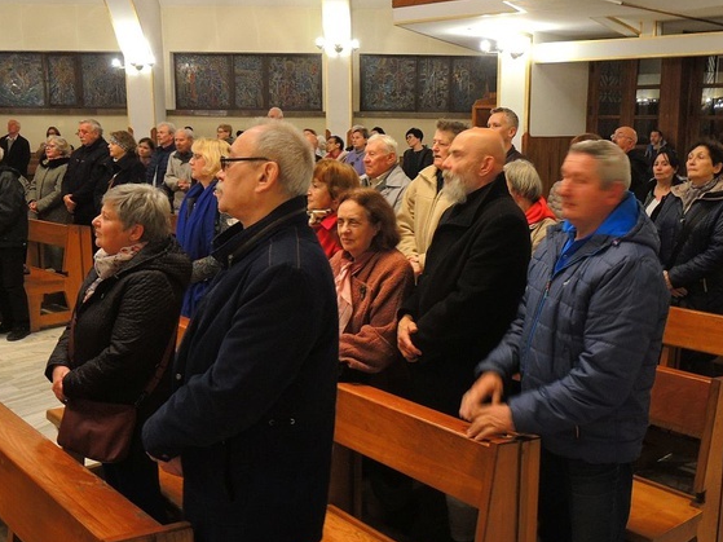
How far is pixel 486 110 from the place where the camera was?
10.5 m

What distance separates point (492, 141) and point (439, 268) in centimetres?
49

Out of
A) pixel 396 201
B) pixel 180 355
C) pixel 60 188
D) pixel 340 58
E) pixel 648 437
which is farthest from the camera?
pixel 340 58

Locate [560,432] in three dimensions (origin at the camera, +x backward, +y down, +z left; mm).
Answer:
(-2268, 454, -560)

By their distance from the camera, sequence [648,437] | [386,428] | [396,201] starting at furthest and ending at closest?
[396,201]
[648,437]
[386,428]

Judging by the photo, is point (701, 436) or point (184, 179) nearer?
point (701, 436)

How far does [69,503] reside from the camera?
1936 millimetres

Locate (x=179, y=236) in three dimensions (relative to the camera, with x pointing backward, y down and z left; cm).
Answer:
(-441, -19, 97)

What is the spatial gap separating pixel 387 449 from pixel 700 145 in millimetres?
2829

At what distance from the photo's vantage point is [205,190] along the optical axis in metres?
4.27

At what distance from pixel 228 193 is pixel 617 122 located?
31.2 feet

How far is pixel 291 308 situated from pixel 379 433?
0.90 metres

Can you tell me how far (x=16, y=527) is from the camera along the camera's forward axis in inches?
84.7

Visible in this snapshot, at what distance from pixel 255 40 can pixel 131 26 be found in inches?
82.7

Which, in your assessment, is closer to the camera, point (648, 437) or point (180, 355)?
point (180, 355)

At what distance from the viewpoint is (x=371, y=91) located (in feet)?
46.8

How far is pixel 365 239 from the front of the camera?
3.07 meters

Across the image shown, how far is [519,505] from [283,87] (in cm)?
1315

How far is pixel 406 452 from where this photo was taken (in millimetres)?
2441

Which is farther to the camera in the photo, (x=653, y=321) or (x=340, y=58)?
(x=340, y=58)

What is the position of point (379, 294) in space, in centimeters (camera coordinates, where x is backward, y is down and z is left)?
(-306, 9, -7)

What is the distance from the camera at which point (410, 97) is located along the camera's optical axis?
14.2 metres

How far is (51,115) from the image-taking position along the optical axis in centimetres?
1521
